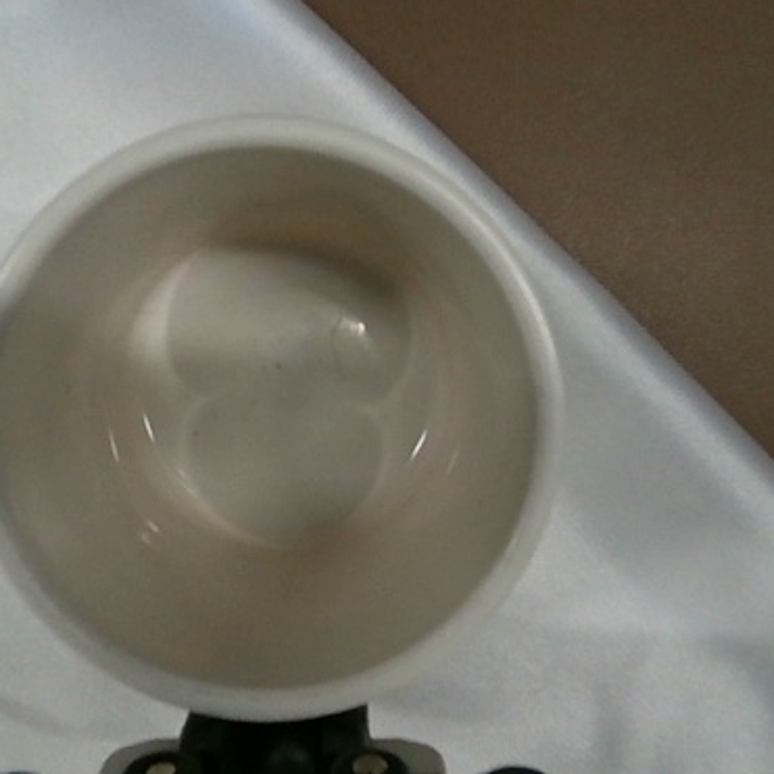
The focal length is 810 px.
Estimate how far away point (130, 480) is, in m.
0.17
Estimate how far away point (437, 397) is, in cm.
17.7
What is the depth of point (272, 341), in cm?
17.6
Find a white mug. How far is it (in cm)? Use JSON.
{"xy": [265, 382], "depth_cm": 17.8}
